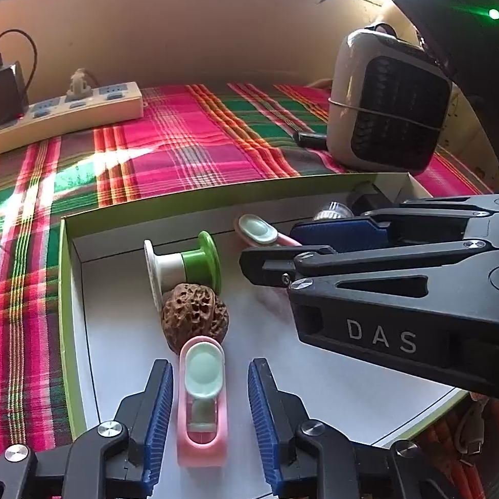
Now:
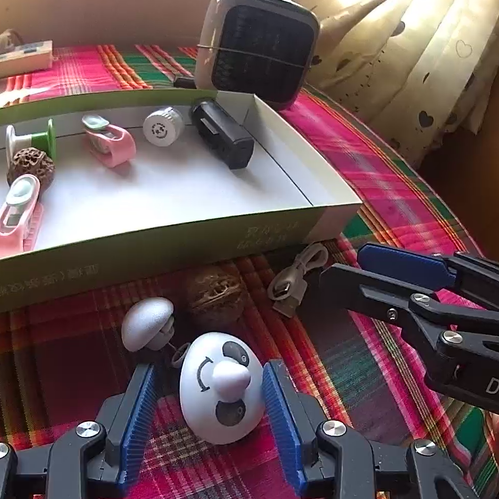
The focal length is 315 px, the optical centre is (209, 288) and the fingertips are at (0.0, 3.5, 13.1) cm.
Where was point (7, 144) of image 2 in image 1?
[151, 271]
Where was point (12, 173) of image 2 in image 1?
[174, 331]
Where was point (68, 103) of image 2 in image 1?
[212, 196]
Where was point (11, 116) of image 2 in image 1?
[134, 213]
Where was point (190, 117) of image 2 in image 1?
[351, 208]
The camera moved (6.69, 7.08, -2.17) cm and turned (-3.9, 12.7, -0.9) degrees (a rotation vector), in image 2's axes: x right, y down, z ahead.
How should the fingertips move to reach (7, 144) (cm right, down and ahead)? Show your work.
In image 1: (151, 271)
Lens distortion: too large to triangulate
Depth by eye: about 14.3 cm
Right of the camera: about -11.8 cm
Down from the camera: about -8.4 cm
Offset = (right, down, depth) - fingertips = (-11.8, -8.4, 14.3) - (0.0, 3.5, 13.1) = (-11.8, -11.9, 1.2) cm
If I closed now, would that point be between the fingertips? no
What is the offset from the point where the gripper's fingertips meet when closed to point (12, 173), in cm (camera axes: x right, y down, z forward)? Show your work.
In image 1: (174, 331)
Lens distortion: too large to triangulate
Depth by eye: about 14.0 cm
Right of the camera: about -10.8 cm
Down from the camera: about -6.3 cm
Offset = (right, down, depth) - fingertips = (-10.8, -6.3, 14.0) - (0.0, 3.5, 13.1) = (-10.8, -9.8, 0.9) cm
If I closed now, would that point be between the fingertips? no
